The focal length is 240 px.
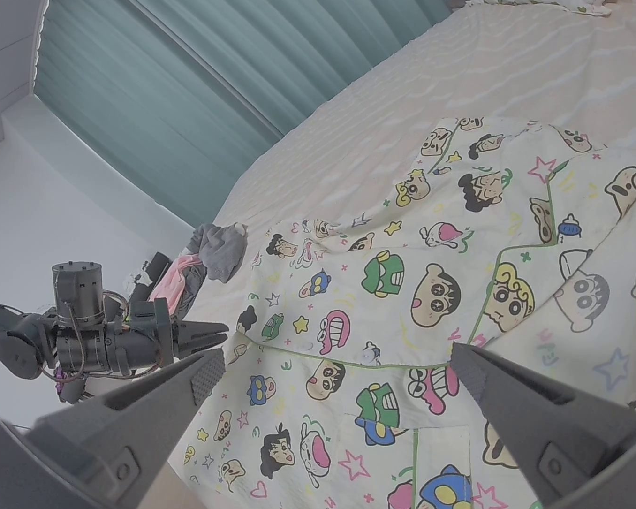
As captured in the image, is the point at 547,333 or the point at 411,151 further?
the point at 411,151

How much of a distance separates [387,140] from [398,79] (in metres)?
0.357

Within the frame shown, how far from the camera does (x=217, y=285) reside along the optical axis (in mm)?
652

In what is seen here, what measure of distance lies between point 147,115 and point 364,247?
7.056 feet

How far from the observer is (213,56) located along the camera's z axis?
117.6 cm

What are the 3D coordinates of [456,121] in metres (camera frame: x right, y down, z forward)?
(0.204, -0.193, 0.292)

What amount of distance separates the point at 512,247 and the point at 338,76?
149.3 cm

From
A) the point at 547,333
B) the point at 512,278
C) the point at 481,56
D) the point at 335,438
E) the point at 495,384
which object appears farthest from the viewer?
the point at 481,56

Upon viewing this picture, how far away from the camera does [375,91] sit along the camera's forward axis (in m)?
0.655

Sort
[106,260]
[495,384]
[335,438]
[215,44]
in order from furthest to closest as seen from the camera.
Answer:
[106,260] → [215,44] → [335,438] → [495,384]

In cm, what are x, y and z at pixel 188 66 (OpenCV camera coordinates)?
(-88.3, -121.7, 122.3)

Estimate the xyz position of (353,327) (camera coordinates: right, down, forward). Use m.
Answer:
(0.037, 0.076, 0.247)

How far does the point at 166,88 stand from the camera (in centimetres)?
134.7

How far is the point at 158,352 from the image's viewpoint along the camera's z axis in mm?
251

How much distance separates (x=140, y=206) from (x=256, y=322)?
253.6 cm

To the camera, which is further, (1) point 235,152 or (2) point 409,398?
(1) point 235,152

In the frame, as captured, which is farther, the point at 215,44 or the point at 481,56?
the point at 215,44

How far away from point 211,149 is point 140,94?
0.733 m

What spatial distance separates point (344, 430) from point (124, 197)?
2781 mm

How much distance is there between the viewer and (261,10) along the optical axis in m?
0.943

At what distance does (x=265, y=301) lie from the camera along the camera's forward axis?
399mm

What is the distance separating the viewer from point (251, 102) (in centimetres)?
140.8

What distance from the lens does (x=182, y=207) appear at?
2.311 meters
